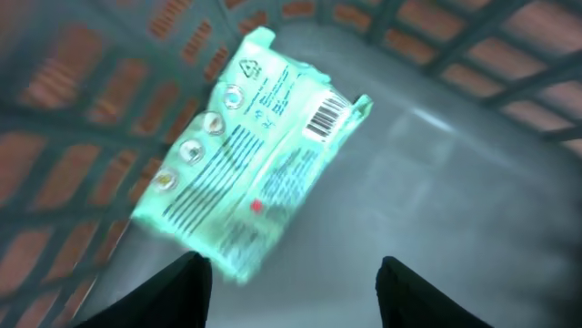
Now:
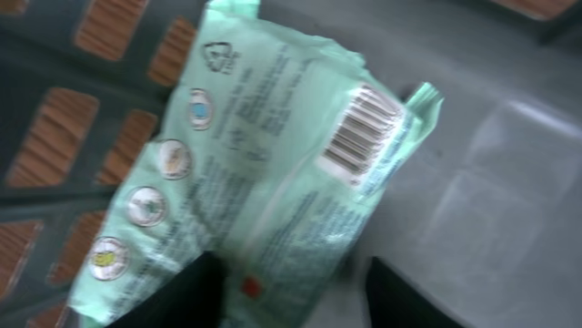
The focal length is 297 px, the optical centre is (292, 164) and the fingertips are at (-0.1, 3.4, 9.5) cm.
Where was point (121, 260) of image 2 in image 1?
[174, 181]
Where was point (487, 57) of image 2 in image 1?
[398, 82]
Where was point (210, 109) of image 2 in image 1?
[240, 97]
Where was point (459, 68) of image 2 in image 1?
[383, 87]
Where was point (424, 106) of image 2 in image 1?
[362, 106]
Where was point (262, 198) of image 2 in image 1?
[268, 149]
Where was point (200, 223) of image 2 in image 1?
[227, 162]
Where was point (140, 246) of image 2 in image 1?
[186, 174]
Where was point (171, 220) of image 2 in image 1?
[206, 160]
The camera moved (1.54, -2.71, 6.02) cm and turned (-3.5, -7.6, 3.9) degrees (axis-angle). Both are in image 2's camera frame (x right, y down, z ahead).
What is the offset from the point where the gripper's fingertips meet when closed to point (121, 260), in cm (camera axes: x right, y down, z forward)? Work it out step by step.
Match in image 1: (174, 181)
Lens distortion: small
Corrected for the turn = (174, 181) rotated by (3.5, 7.6, -3.9) degrees = (219, 169)
Disparity in x = 219 - 121 = 98 px
Pixels from centre = 219 - 292 = -73 px
Depth = (focal length · move right - pixels from centre · move ahead) / disparity = (297 · 1.54 - (-73) · 6.02) / 98 = (457.38 - (-439.46)) / 98 = 896.84 / 98 = 9.2 cm
Right of the camera = (x - centre x) · depth / focal length = (121 - 292) · 9.2 / 297 = -5.3 cm
Down from the camera = (y - centre y) · depth / focal length = (260 - 164) · 9.2 / 297 = 3.0 cm
From the fingertips = (right, down, depth) - fingertips = (-5.3, 3.0, 9.2) - (-0.1, 3.4, 9.5) = (-5.2, -0.4, -0.3) cm
Would the fingertips close on that exact spot? no
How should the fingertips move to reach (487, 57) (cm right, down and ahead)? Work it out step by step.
Match in image 1: (398, 82)
Lens distortion: small
Corrected for the turn = (398, 82) rotated by (3.5, 7.6, -3.9) degrees = (441, 48)
Disparity in x = 441 - 487 = -46 px
Pixels from centre = 441 - 292 = 149 px
Depth = (focal length · move right - pixels from centre · move ahead) / disparity = (297 · 1.54 - 149 · 6.02) / (-46) = (457.38 - 896.98) / (-46) = -439.6 / (-46) = 9.6 cm
Right of the camera = (x - centre x) · depth / focal length = (487 - 292) · 9.6 / 297 = 6.3 cm
Down from the camera = (y - centre y) · depth / focal length = (57 - 164) · 9.6 / 297 = -3.5 cm
From the fingertips = (right, down, depth) - fingertips = (6.3, -3.5, 9.6) - (-0.1, 3.4, 9.5) = (6.4, -6.9, 0.1) cm
Would the fingertips close on that exact spot? no
